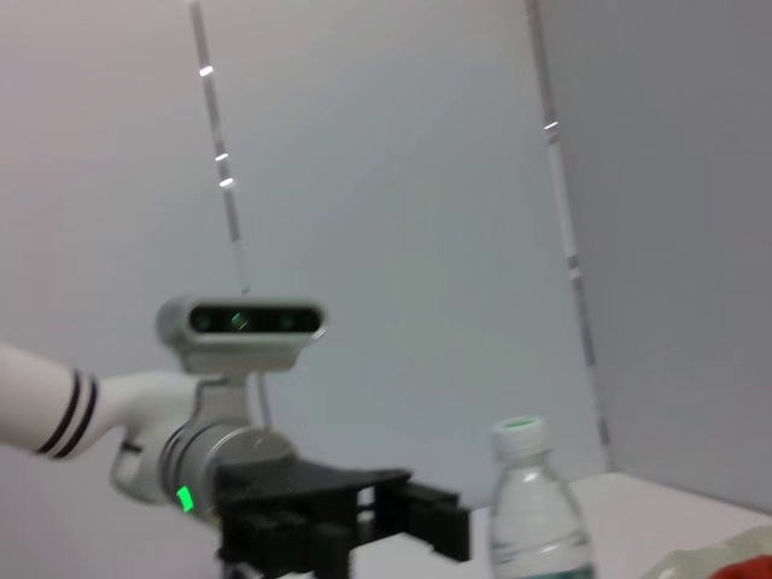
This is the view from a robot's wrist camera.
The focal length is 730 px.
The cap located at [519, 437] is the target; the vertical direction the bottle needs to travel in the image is up.
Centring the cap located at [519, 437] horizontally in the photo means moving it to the left.
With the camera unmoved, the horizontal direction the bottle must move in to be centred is left.
